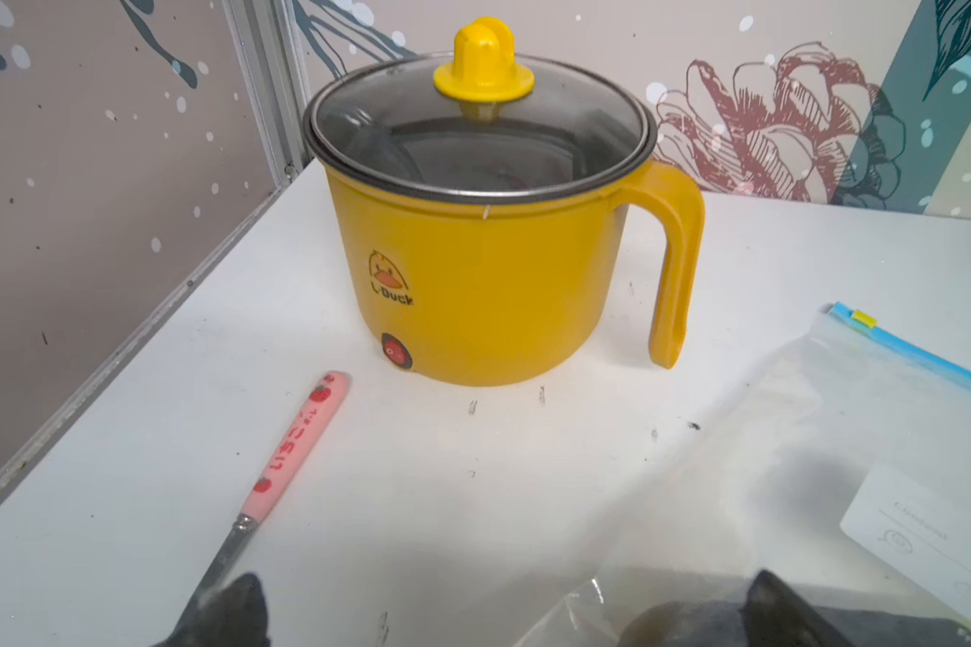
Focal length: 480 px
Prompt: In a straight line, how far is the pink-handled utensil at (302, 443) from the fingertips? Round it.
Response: 0.17 m

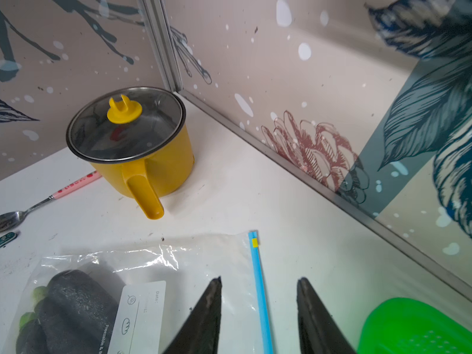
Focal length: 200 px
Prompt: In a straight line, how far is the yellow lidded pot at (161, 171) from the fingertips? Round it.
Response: 0.28 m

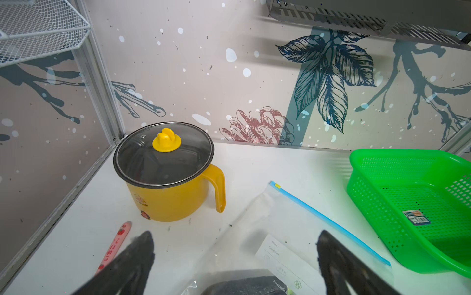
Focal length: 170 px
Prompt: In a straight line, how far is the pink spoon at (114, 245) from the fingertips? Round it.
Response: 0.30 m

